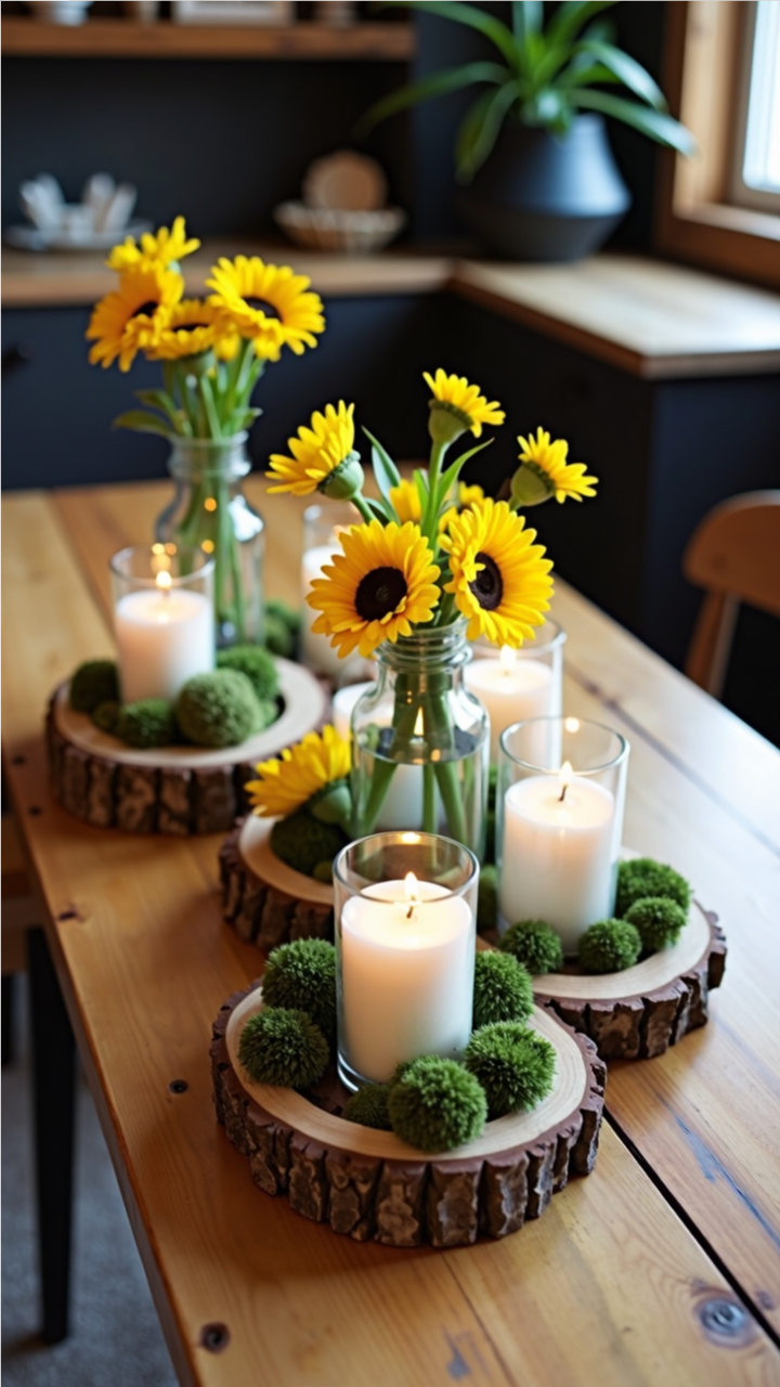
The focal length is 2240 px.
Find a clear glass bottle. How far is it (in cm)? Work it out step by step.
Pixel: (420, 741)
Edge pixels: (420, 627), (424, 830)
Size in pixels = √((424 - 420)² + (830 - 627)²) = 203 px
Actual size ≈ 13.7 cm
Depth = focal length · actual size / size in pixels = 2240 · 13.7 / 203 = 151.2 cm
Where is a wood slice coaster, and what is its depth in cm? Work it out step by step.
Pixel: (398, 1169)
Edge pixels: (228, 1133), (594, 1162)
Size in pixels = √((594 - 228)² + (1162 - 1133)²) = 367 px
Actual size ≈ 21.2 cm
Depth = focal length · actual size / size in pixels = 2240 · 21.2 / 367 = 129.4 cm
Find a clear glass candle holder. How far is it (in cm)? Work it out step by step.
Pixel: (403, 951)
Edge pixels: (384, 1083), (414, 835)
Size in pixels = √((414 - 384)² + (1083 - 835)²) = 250 px
Actual size ≈ 14.8 cm
Depth = focal length · actual size / size in pixels = 2240 · 14.8 / 250 = 132.6 cm
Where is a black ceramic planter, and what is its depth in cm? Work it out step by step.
Pixel: (546, 193)
Edge pixels: (465, 221), (616, 168)
Size in pixels = √((616 - 465)² + (221 - 168)²) = 160 px
Actual size ≈ 25.9 cm
Depth = focal length · actual size / size in pixels = 2240 · 25.9 / 160 = 362.6 cm
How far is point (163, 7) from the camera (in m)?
3.810
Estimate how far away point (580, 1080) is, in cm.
133.8
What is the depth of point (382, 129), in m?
4.182
